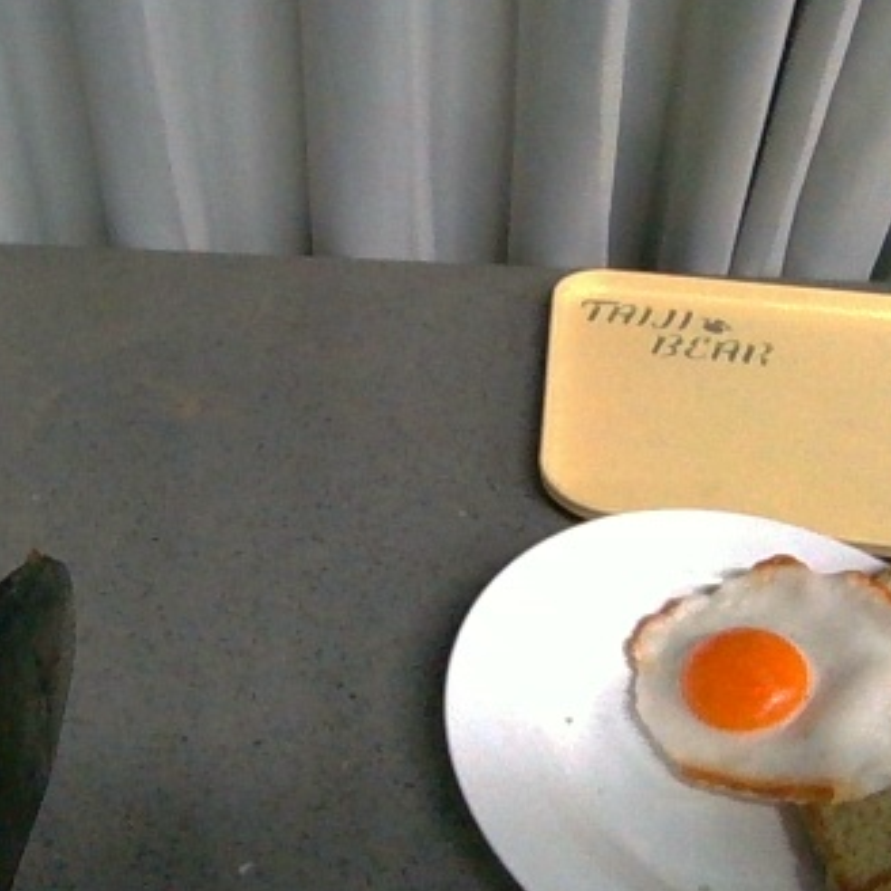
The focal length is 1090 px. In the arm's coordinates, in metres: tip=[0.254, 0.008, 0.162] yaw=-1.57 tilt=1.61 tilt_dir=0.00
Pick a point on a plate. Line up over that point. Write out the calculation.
Plate: at (582, 799)
Spot straight below the gripper: below the image
Gap right in the image ≈ 0.058 m
Gap up in the image ≈ 0.168 m
Image right, in the arm's axes = (cos(yaw), sin(yaw)) = (cos(-1.57), sin(-1.57)) = (0.001, -1.000)
Image up, in the arm's axes = (-sin(yaw), cos(yaw)) = (1.000, 0.001)
Move = gap right × image right + gap up × image up = 0.058 × (0.001, -1.000) + 0.168 × (1.000, 0.001) = (0.168, -0.058) m
Target = tip + move = (0.254, 0.008) + (0.168, -0.058) = (0.422, -0.050) m
Distance to move = √(0.168² + (-0.058)²) = 0.178 m
Lined up before moving (within 0.02 m)? 0.178 ≥ 0.02, so no
